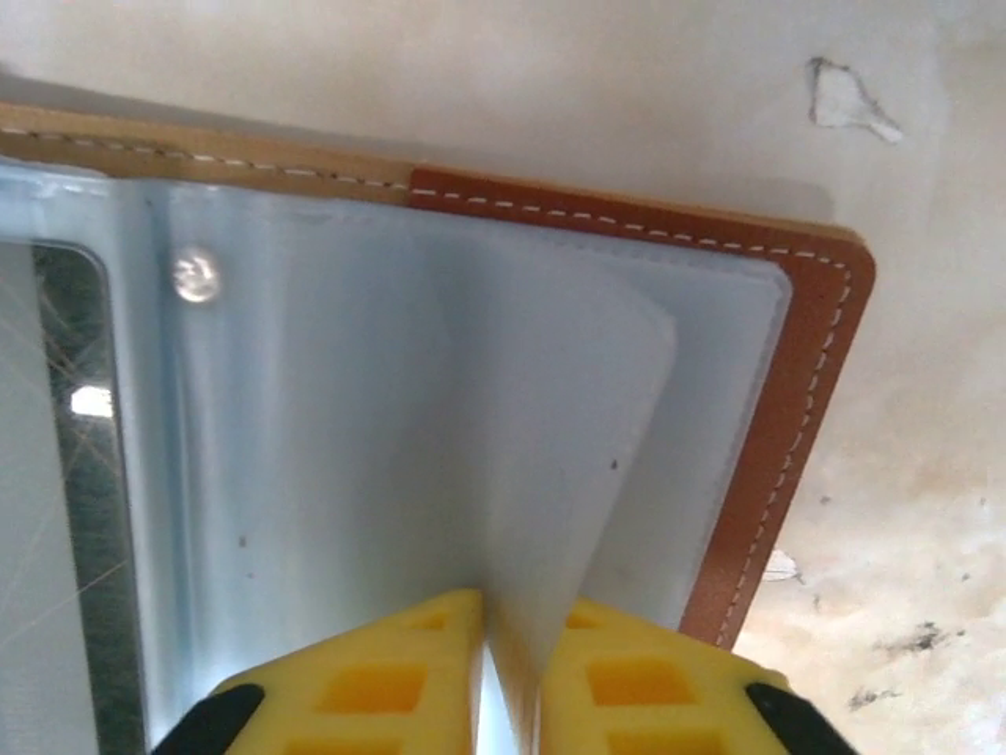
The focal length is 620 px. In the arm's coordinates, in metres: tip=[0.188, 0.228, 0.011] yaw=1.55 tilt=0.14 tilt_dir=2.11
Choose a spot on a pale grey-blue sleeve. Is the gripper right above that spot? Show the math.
Pale grey-blue sleeve: pixel (552, 456)
Where the gripper would land: (507, 617)
Error right in the picture ≈ 0.006 m
Error up in the picture ≈ 0.028 m
Picture right, in the arm's axes = (cos(yaw), sin(yaw)) = (cos(1.55), sin(1.55)) = (0.021, 1.000)
Picture up, in the arm's axes = (-sin(yaw), cos(yaw)) = (-1.000, 0.021)
Move = error right × picture right + error up × picture up = 0.006 × (0.021, 1.000) + 0.028 × (-1.000, 0.021) = (-0.028, 0.007) m
New position = tip + move = (0.188, 0.228) + (-0.028, 0.007) = (0.160, 0.235) m
Length of the move = √((-0.028)² + 0.007²) = 0.029 m
Lined up (within 0.02 m)? 0.029 ≥ 0.02, so no
